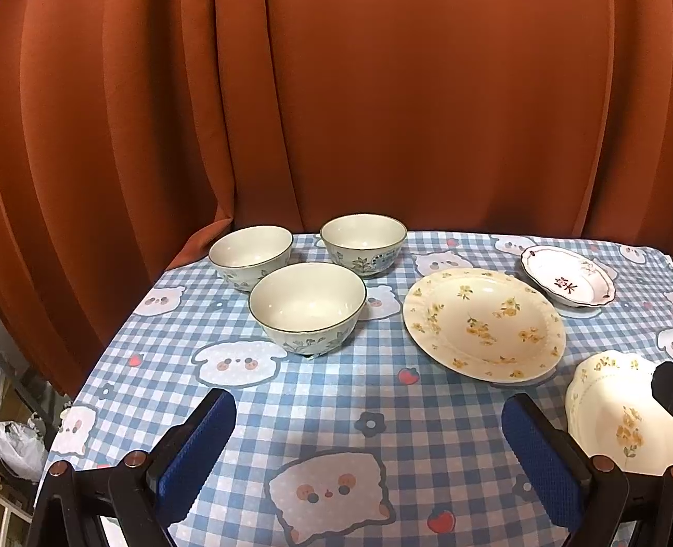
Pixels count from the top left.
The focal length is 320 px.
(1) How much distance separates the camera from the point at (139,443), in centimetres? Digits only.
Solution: 25.3
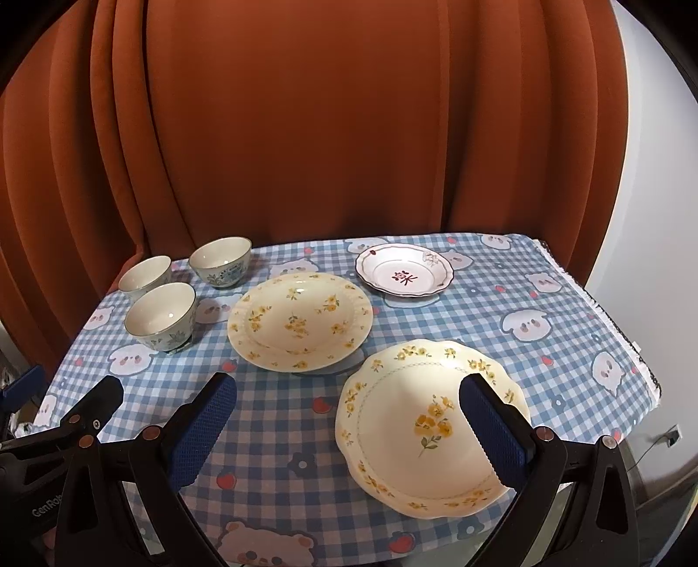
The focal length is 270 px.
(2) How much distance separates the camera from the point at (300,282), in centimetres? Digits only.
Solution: 43.1
